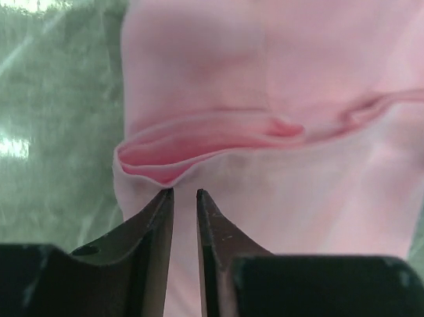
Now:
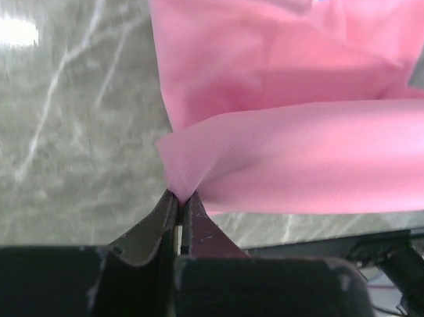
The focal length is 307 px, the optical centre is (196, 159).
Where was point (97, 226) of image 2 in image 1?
out of view
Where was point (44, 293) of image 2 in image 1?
on the gripper
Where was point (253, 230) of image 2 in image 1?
out of view
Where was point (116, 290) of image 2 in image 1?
on the gripper
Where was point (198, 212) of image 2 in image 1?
on the gripper
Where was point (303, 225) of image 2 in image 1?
out of view
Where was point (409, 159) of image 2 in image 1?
out of view
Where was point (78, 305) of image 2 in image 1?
on the gripper
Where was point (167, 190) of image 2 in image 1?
on the gripper
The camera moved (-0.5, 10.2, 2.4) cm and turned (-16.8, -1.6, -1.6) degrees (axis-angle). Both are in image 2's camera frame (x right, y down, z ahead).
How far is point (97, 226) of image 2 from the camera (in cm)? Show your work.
Same point in image 1: out of view, so can't triangulate
Estimated depth: about 28.9 cm
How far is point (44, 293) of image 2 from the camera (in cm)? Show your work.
Same point in image 1: it moves with the camera, so can't triangulate
Estimated depth: about 3.1 cm
